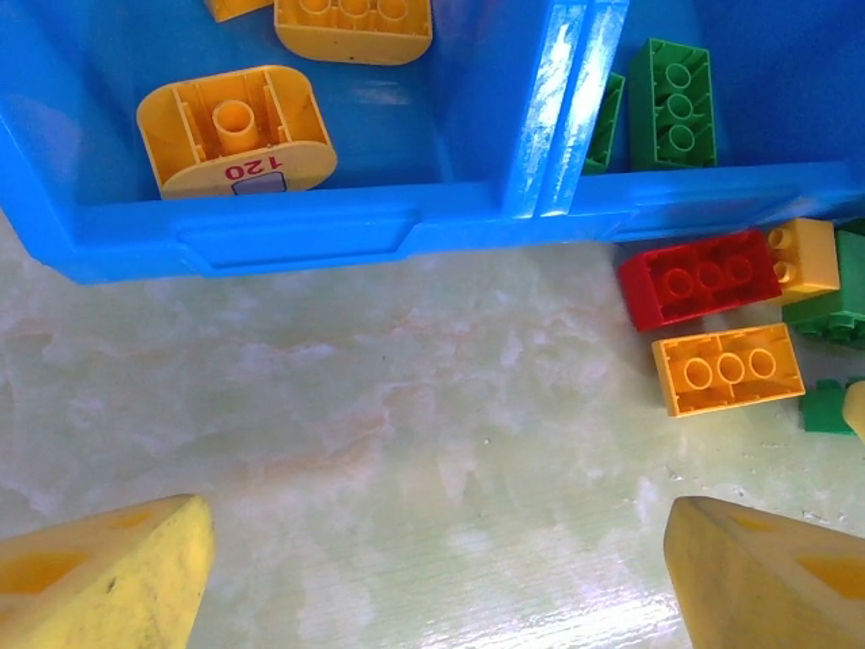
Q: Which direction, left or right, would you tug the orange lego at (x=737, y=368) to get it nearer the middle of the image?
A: left
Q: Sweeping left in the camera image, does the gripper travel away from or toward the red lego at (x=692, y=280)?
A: away from
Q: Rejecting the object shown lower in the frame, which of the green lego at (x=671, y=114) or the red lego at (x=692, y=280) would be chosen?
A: the green lego
